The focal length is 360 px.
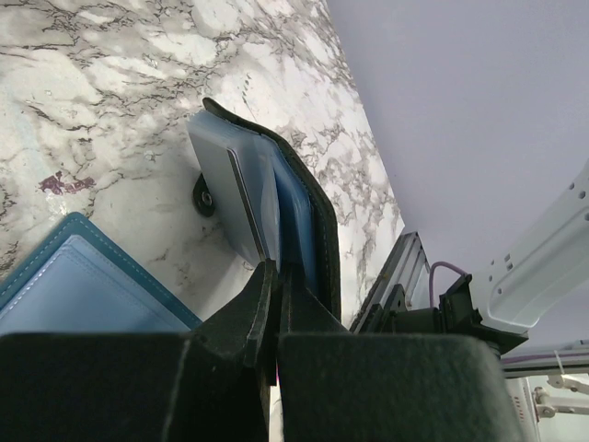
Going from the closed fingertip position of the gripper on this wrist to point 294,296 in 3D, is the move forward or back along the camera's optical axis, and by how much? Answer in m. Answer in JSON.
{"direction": "back", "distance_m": 0.048}

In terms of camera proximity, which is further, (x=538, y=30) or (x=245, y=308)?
(x=538, y=30)

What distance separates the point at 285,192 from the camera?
134 mm

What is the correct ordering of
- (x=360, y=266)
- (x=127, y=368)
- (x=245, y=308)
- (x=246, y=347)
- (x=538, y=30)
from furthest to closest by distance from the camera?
(x=538, y=30)
(x=360, y=266)
(x=245, y=308)
(x=246, y=347)
(x=127, y=368)

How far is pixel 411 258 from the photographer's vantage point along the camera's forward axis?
2.180ft

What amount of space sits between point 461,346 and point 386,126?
69.5 cm

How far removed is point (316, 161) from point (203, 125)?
0.250 meters

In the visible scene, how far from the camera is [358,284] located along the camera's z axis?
1.426 ft

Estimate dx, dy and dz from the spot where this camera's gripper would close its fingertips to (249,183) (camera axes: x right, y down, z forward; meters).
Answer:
(-0.015, -0.038, 0.014)

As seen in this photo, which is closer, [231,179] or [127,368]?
[127,368]

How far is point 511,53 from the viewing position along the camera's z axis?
0.575m

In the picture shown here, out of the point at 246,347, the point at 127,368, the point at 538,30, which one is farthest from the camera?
the point at 538,30

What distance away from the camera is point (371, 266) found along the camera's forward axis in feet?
1.599

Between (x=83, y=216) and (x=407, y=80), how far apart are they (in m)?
0.618

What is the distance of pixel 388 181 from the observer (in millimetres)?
682

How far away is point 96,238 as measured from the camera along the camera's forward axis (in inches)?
6.68

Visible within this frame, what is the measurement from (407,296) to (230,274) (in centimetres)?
40.5

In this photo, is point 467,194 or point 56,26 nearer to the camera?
point 56,26

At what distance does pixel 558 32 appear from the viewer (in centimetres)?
54.4

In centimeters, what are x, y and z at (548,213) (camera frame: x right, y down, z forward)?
(21.1, -1.0, 29.9)

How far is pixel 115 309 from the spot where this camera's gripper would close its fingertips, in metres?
0.079

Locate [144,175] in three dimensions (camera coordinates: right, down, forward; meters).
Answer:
(-0.088, -0.029, 0.208)

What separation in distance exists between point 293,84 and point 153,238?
0.947 feet

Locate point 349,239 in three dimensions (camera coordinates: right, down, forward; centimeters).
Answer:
(6.3, 1.8, 44.4)

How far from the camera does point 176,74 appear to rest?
0.831 feet

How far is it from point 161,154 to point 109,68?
0.180 ft

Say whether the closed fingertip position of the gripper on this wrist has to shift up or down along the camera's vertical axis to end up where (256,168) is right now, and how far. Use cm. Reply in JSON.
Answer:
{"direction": "up", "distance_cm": 4.4}
